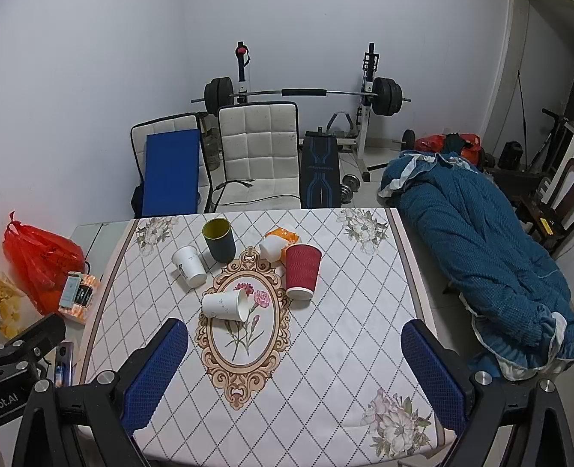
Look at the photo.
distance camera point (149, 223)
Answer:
78.2 cm
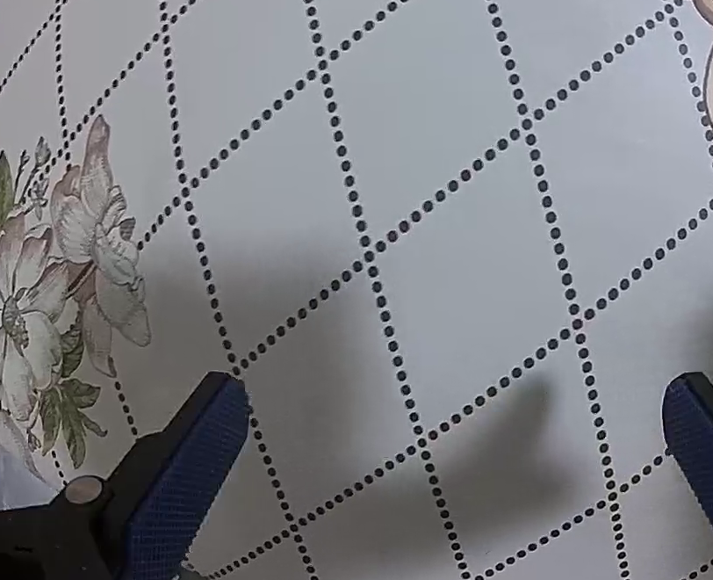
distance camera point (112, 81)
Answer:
28.2 cm
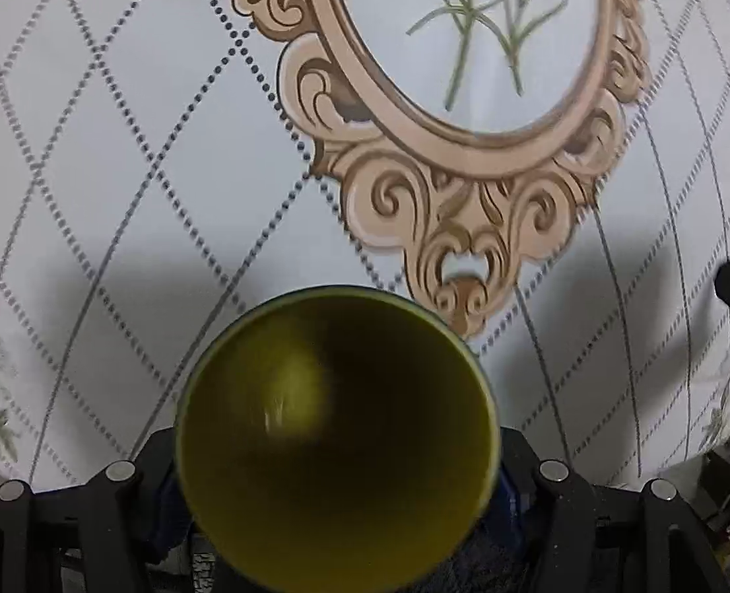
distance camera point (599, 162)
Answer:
16.8 cm
